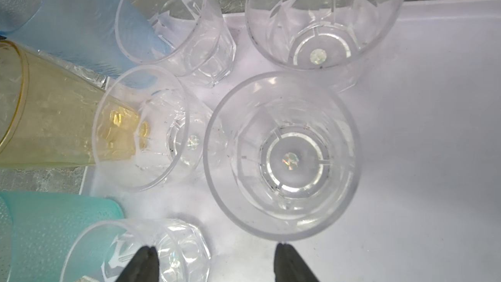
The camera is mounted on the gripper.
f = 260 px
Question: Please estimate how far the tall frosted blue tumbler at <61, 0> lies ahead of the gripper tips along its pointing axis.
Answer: approx. 12.5 cm

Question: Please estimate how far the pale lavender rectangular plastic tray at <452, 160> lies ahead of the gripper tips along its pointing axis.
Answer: approx. 8.2 cm

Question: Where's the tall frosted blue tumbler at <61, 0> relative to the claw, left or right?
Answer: left

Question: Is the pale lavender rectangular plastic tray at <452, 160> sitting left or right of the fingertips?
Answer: right

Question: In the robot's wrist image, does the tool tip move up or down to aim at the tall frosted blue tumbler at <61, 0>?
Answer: up

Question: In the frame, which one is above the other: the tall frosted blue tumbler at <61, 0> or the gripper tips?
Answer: the tall frosted blue tumbler at <61, 0>

